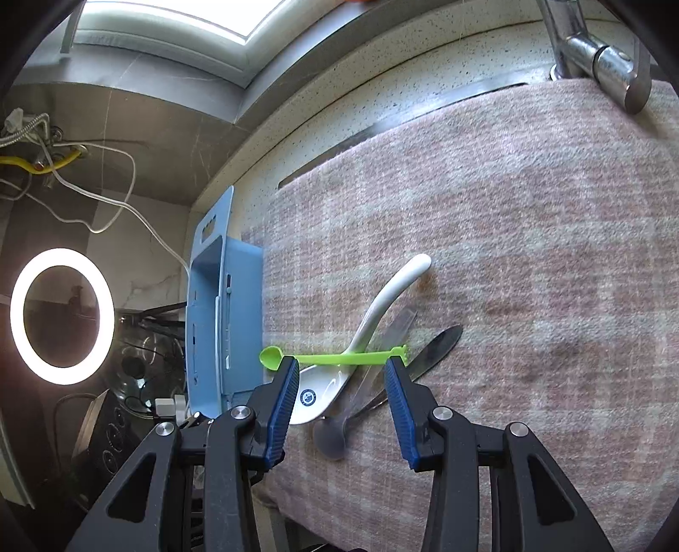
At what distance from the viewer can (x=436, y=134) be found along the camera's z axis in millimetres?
153

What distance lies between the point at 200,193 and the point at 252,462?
2.146 ft

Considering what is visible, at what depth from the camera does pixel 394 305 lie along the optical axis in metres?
0.173

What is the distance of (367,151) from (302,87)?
0.207 metres

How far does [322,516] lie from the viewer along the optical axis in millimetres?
201

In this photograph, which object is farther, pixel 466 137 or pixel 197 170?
pixel 197 170

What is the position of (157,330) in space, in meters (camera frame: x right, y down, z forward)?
(-0.394, 0.077, 0.459)

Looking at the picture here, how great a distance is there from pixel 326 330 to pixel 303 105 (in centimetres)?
32.2

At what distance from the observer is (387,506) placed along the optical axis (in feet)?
0.507

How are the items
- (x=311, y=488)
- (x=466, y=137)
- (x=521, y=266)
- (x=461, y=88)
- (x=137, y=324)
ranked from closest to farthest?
(x=521, y=266) < (x=466, y=137) < (x=461, y=88) < (x=311, y=488) < (x=137, y=324)

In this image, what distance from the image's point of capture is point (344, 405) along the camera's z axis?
0.622 feet

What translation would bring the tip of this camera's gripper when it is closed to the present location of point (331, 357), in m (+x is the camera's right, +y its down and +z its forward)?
(-0.008, 0.010, 0.060)

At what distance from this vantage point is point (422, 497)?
5.42 inches

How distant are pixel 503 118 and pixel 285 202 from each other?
22.7 centimetres

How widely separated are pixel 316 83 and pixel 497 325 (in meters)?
0.352

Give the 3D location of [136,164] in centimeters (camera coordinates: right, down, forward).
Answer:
(-43.3, -27.4, 37.4)

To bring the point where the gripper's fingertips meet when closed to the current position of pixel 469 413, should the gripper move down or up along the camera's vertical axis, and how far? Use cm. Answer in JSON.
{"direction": "down", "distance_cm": 3.2}

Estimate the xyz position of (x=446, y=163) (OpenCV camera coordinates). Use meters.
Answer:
(0.070, -0.087, 0.149)

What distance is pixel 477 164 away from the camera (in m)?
0.133

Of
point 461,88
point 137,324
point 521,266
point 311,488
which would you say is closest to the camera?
point 521,266

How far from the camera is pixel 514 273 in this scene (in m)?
0.118

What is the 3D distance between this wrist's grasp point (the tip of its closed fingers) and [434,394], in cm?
6.4

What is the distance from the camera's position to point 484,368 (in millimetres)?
127

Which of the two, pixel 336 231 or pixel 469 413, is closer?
pixel 469 413

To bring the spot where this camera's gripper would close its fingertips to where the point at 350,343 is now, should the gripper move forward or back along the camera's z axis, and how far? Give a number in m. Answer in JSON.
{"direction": "forward", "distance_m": 0.067}

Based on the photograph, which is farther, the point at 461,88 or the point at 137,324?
the point at 137,324

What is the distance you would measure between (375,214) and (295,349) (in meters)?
0.140
